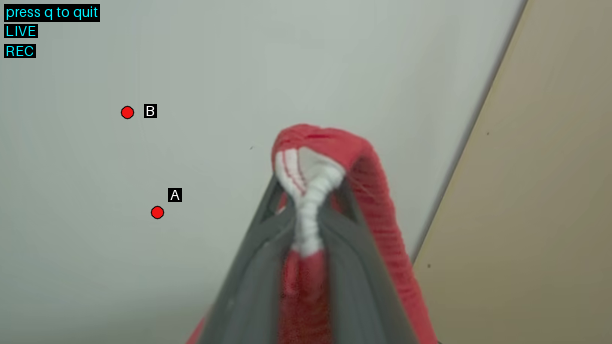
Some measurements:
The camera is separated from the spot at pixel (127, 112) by 46.5 cm.
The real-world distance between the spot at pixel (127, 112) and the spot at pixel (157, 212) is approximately 16.2 cm.
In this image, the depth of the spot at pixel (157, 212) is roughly 54.9 cm.
